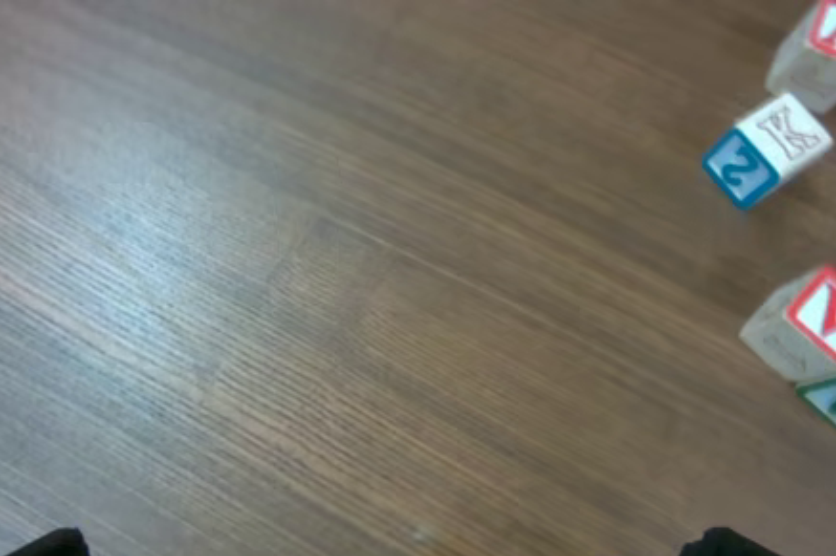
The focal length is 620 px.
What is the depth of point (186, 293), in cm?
25.8
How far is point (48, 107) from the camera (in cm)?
27.9
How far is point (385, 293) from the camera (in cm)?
26.0
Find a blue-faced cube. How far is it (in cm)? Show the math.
Pixel: (775, 142)
Endpoints: (744, 119), (787, 180)
Span in the image = √((787 − 744)² + (180 − 119)²) = 75 px
True span ≈ 3.0 cm
Depth = focal length × true span / span in the image = 620 × 3.0 / 75 = 24.8 cm
